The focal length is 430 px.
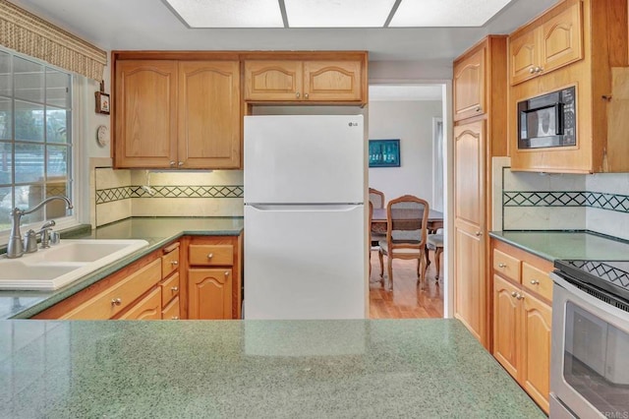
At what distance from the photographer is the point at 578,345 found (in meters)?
1.58

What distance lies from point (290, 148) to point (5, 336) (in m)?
1.95

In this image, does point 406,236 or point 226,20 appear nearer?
point 226,20

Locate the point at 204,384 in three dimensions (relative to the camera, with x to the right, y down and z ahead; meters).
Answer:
(-0.19, 0.30, 0.73)

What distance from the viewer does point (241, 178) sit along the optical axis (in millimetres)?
3293

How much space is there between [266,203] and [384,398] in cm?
210

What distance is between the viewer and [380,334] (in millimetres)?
964

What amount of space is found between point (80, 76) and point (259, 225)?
1.44 meters

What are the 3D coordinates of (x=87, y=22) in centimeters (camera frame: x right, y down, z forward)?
(-124, -103, 233)

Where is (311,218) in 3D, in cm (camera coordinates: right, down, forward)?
(-2, 6, 269)

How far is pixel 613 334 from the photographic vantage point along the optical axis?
1402mm

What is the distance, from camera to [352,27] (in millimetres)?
2338

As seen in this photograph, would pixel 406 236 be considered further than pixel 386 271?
No

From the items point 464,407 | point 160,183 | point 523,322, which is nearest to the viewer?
point 464,407

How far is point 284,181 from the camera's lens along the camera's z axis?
270 cm

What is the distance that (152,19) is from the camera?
227 cm

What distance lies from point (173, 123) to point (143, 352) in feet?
7.81

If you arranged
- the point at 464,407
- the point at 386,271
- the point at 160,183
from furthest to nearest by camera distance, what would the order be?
the point at 386,271 > the point at 160,183 > the point at 464,407

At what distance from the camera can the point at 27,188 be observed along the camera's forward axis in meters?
2.23

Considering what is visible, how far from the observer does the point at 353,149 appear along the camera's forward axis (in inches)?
106

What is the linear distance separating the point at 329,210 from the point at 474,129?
3.58 ft

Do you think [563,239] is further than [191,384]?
Yes

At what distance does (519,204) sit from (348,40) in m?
1.46
